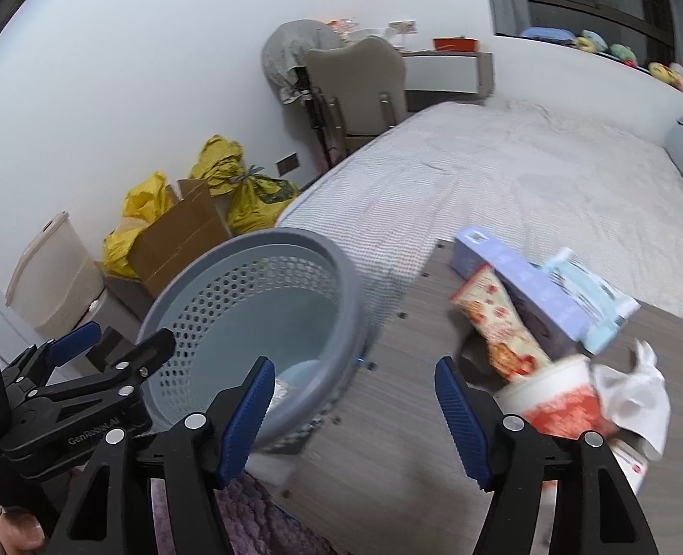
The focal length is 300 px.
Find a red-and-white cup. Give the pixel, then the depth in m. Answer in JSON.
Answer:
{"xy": [551, 394], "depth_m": 0.121}

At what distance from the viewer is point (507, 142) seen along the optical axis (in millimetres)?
733

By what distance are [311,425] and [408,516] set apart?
9.9 cm

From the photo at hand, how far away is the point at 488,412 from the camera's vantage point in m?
0.077

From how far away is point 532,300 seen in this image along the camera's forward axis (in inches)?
7.52

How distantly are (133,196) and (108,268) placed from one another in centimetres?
26.5

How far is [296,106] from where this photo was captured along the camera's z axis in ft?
4.882

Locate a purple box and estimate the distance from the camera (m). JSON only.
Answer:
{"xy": [524, 284], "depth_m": 0.203}

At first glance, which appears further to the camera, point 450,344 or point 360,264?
point 360,264

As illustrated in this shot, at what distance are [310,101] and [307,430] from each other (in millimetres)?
1482

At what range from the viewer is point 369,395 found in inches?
8.49

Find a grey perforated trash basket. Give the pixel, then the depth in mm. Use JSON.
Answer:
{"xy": [348, 278], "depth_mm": 258}

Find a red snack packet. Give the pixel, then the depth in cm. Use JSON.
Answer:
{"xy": [496, 316], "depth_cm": 19.1}

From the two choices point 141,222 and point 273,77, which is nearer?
point 141,222

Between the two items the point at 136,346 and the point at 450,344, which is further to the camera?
the point at 450,344

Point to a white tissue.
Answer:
(636, 398)

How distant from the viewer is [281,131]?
4.859 feet

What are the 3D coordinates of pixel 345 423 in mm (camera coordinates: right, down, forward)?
(2, 109, 202)

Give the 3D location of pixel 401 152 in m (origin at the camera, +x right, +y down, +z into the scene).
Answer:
(0.164, -0.354, 0.765)

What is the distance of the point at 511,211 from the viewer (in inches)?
19.16

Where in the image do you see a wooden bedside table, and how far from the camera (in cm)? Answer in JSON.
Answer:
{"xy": [400, 452], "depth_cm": 17.7}

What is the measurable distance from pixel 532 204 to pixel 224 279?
571 mm

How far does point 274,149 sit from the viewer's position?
1497mm
